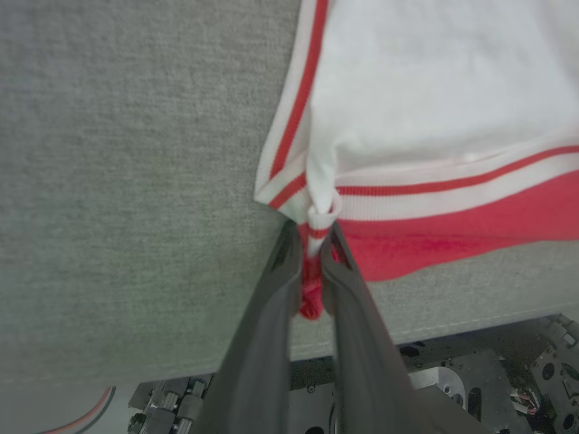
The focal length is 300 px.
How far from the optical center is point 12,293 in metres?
0.09

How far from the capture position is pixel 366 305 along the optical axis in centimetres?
6.7

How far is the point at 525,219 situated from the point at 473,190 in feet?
0.10

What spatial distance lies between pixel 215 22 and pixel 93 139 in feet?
0.15

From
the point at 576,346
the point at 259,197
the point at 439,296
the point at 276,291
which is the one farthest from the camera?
the point at 576,346

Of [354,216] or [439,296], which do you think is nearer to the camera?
[354,216]

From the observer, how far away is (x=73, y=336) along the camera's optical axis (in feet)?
0.31

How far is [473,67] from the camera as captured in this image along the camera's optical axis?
0.301 feet

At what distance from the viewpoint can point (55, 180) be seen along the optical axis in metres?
0.08

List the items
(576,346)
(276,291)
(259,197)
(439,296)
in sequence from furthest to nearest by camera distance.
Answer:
(576,346)
(439,296)
(259,197)
(276,291)

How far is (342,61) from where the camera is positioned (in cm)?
8.5

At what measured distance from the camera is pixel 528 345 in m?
0.40

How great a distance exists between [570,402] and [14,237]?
2.078 feet

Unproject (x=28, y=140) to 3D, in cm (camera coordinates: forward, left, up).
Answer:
(7.7, 6.9, 2.0)

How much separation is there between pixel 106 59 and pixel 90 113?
0.01m

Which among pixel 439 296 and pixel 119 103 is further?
pixel 439 296

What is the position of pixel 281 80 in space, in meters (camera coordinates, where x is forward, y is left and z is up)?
(0.086, 0.002, 0.041)

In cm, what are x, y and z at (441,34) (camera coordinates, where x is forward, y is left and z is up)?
(8.8, -4.8, 5.9)

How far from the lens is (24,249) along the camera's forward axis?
0.08 metres

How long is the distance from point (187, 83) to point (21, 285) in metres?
0.08

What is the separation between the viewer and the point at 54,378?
9.6cm

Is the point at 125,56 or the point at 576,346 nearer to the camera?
the point at 125,56

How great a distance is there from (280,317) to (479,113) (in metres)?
0.09
